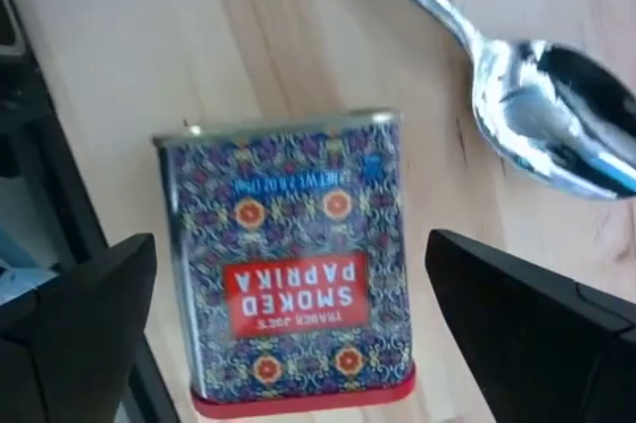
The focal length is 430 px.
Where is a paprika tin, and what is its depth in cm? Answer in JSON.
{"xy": [283, 258], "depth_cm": 11.1}
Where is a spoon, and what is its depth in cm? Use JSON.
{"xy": [561, 120], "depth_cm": 13.1}
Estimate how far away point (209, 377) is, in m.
0.12
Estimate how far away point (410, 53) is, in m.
0.14
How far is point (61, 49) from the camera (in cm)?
14.7
